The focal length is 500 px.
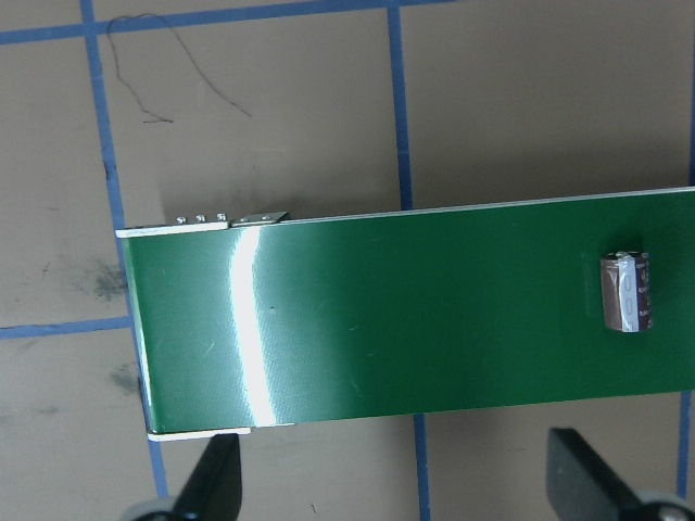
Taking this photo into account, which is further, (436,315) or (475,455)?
(475,455)

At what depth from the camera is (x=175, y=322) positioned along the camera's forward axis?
1.200 ft

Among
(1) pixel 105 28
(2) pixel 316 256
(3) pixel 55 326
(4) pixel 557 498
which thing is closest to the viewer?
(4) pixel 557 498

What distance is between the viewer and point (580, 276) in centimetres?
36.2

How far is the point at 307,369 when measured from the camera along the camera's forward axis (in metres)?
0.371

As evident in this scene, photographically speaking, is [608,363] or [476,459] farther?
[476,459]

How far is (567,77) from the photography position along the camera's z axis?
1.328 feet

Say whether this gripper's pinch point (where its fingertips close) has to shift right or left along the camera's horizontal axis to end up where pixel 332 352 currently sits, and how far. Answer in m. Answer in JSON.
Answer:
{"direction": "left", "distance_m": 0.026}

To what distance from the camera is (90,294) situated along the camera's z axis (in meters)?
0.434

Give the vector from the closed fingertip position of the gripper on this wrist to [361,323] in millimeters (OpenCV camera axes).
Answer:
(-5, -11, 206)

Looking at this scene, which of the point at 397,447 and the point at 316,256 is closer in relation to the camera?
the point at 316,256

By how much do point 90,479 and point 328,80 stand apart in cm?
41.6

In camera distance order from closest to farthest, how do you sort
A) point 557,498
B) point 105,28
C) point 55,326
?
1. point 557,498
2. point 105,28
3. point 55,326

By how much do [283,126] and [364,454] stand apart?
0.298 meters

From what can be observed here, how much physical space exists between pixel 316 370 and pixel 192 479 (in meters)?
0.254

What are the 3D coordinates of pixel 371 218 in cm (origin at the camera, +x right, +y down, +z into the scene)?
(1.4, -2.9, 35.5)

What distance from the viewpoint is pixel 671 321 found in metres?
0.368

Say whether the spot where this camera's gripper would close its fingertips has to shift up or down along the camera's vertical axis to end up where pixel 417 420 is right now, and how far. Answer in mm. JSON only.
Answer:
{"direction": "down", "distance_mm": 87}

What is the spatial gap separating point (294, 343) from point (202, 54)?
24.1 centimetres

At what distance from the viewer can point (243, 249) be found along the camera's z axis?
1.174 ft

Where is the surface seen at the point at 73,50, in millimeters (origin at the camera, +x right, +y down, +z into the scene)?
(-224, -168, 401)

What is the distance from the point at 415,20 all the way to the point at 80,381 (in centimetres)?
42.0

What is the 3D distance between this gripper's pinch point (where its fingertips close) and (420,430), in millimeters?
313

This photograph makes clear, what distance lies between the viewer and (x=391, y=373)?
371mm

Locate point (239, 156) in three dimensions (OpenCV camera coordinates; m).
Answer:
(-0.093, -0.085, 0.415)

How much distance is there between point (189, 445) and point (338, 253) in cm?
24.2

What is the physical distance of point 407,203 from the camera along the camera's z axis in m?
0.421
